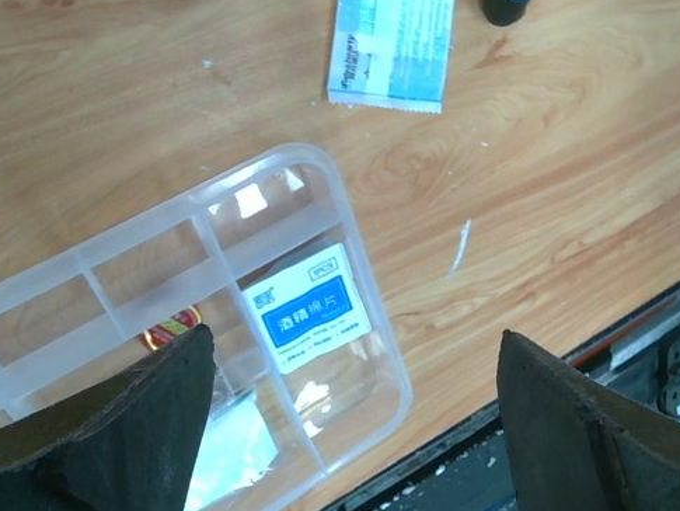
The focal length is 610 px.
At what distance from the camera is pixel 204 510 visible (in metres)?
0.280

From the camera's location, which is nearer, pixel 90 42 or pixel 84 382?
pixel 90 42

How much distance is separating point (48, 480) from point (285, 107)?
20.5cm

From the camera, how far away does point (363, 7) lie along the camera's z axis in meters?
0.256

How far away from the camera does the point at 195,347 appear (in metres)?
0.131

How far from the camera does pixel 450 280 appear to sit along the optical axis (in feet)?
1.074

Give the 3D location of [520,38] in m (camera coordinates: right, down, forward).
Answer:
(0.091, -0.108, 0.303)

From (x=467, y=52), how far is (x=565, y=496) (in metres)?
0.237

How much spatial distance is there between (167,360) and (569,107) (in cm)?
28.7

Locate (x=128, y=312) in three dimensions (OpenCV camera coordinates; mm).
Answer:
(-85, 23, 245)

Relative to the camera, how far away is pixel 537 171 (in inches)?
13.17

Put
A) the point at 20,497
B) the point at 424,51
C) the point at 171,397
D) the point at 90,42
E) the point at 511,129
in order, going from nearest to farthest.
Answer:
1. the point at 20,497
2. the point at 171,397
3. the point at 90,42
4. the point at 424,51
5. the point at 511,129

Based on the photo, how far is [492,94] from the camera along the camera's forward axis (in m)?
0.304

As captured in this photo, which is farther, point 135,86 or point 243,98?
point 243,98

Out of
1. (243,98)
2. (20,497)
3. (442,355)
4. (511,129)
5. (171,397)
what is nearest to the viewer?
(20,497)

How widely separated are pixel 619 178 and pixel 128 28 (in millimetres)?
292

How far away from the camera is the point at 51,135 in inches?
8.51

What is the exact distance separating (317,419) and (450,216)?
12.5 centimetres

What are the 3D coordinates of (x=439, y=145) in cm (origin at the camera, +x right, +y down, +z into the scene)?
(4.9, -5.4, 29.7)

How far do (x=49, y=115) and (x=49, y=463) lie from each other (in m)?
0.174

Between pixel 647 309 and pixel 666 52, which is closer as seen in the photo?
pixel 666 52

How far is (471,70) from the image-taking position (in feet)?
0.964

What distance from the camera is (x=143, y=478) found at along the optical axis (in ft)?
0.327
